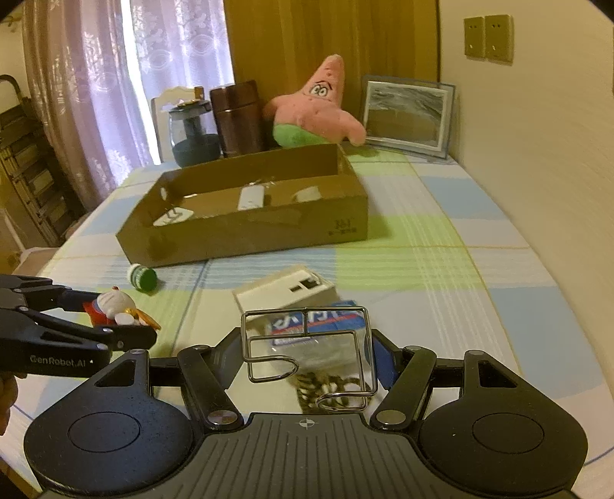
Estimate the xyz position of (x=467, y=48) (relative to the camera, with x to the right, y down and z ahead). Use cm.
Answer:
(31.4, -42.2, 37.3)

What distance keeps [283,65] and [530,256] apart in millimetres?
625

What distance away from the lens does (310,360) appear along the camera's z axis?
0.211 metres

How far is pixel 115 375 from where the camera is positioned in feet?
0.224

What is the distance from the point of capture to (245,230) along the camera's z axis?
34.0 centimetres

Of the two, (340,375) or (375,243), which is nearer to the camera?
(340,375)

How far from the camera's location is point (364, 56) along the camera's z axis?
1.726ft

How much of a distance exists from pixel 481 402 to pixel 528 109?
0.435 metres

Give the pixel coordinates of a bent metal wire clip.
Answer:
(306,322)

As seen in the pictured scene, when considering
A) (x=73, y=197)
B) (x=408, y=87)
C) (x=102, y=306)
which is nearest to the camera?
(x=102, y=306)

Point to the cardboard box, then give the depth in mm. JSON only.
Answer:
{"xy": [246, 238], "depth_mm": 347}

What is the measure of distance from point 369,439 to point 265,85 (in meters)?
0.711

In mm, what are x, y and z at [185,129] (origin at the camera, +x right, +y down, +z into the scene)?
(-278, -315, 574)

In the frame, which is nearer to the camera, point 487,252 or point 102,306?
point 102,306

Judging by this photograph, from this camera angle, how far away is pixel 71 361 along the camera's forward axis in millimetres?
104

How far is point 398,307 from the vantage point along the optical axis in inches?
10.97

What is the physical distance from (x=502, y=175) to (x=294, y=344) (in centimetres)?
43.6

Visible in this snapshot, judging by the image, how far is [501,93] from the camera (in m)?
0.328

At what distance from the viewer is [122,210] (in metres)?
0.517

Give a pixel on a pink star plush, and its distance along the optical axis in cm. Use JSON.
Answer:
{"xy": [314, 111], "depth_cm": 51.7}
